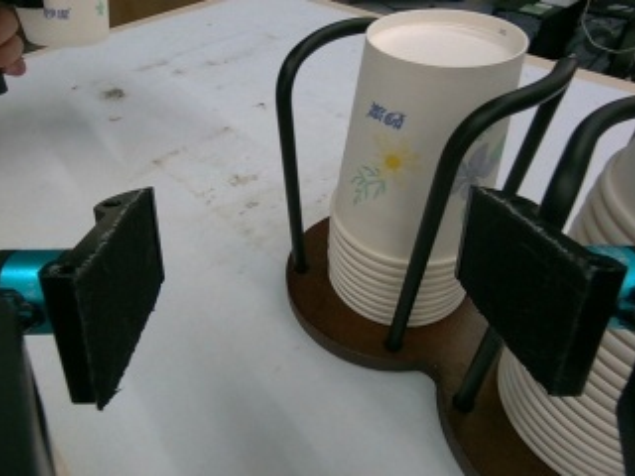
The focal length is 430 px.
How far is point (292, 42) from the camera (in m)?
0.512
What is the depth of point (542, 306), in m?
0.080
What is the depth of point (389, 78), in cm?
14.0
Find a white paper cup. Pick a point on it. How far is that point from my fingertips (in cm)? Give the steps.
Where the fingertips would meet: pixel (309, 262), depth ≈ 11.2 cm
White paper cup: pixel (70, 24), depth ≈ 26.8 cm
Forward = object depth − fingertip depth = 26.8 − 11.2 = 15.6 cm
Right of the fingertips ≈ -13.7 cm
Down from the fingertips ≈ -14.0 cm
Distance = √(forward² + right² + down²) = √(15.6² + (-13.7)² + (-14.0)²) = 25.0 cm
